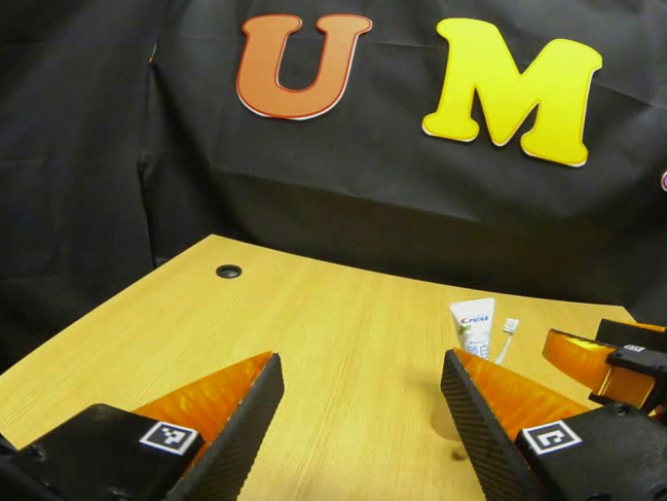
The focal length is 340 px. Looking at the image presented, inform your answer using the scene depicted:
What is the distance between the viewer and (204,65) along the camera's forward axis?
0.579 m

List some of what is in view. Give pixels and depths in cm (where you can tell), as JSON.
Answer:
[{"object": "white plastic toothpaste tube", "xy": [475, 326]}, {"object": "pale wood-grain desktop", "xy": [331, 330], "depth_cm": 48.2}]

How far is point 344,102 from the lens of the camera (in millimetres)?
583

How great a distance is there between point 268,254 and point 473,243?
41.9 centimetres

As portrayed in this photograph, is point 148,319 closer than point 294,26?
Yes

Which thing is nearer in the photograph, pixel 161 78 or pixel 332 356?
pixel 332 356

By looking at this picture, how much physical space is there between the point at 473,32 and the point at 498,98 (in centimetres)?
16.5

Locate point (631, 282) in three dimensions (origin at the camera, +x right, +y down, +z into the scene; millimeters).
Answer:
(695, 109, 537)

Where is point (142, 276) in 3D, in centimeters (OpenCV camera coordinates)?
(-50.3, 8.6, 75.8)

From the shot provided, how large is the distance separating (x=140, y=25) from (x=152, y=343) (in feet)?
2.404

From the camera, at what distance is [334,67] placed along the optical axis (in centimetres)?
56.1

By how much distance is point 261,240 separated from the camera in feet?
2.409

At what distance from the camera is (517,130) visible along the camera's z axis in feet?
1.676

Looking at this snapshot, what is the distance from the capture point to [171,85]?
58.6 cm

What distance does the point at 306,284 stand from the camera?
592mm

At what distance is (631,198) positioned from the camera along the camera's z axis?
1.540ft

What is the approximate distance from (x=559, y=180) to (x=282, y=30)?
2.234ft
